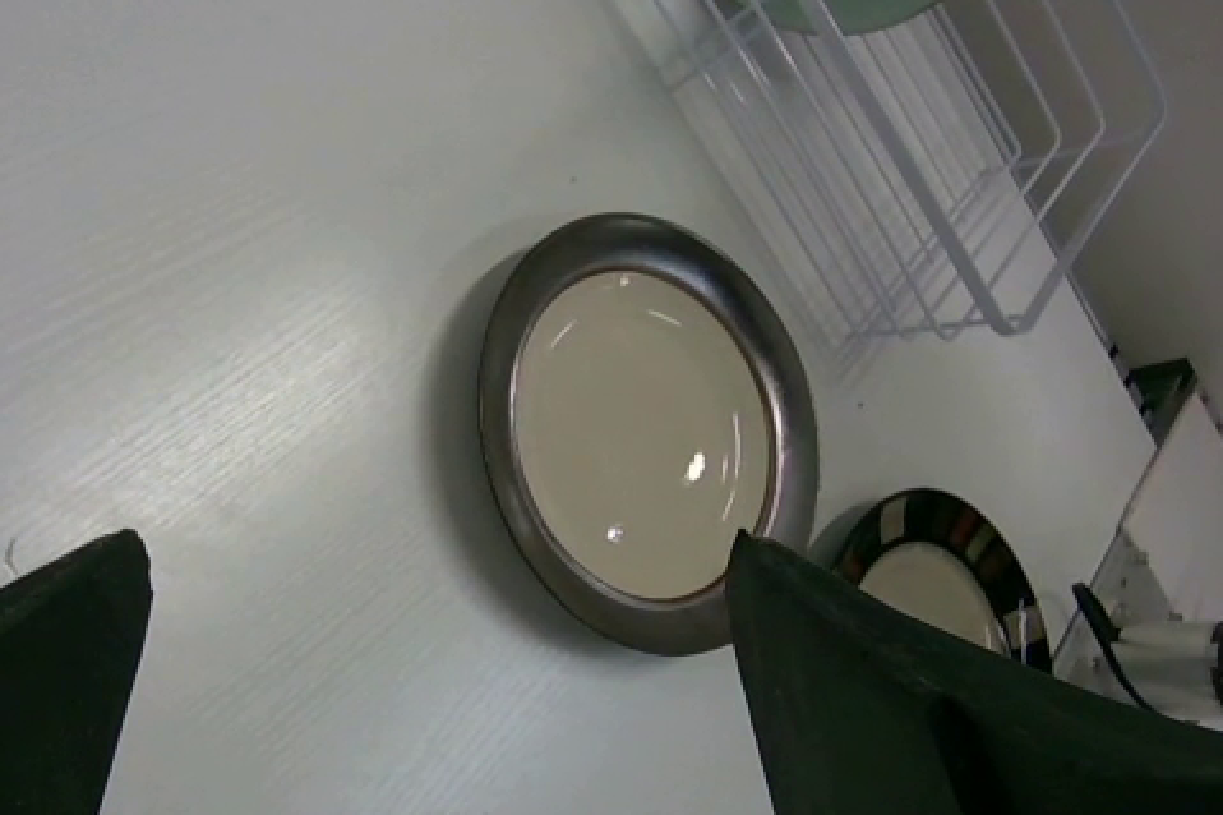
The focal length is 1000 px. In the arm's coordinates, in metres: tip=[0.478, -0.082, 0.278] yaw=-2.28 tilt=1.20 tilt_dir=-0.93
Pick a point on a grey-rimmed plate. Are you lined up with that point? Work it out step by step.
Grey-rimmed plate: pixel (614, 249)
Going straight down, the gripper lands at: (124, 653)
Offset right in the image ≈ 0.217 m
Offset up in the image ≈ 0.202 m
Image right, in the arm's axes = (cos(yaw), sin(yaw)) = (cos(-2.28), sin(-2.28)) = (-0.651, -0.759)
Image up, in the arm's axes = (-sin(yaw), cos(yaw)) = (0.759, -0.651)
Move = offset right · image right + offset up · image up = 0.217 · (-0.651, -0.759) + 0.202 · (0.759, -0.651) = (0.012, -0.296) m
Goal = tip + move = (0.478, -0.082) + (0.012, -0.296) = (0.490, -0.378) m
Length of the move = √(0.012² + (-0.296)²) = 0.296 m
Lined up (within 0.02 m)? 0.296 ≥ 0.02, so no
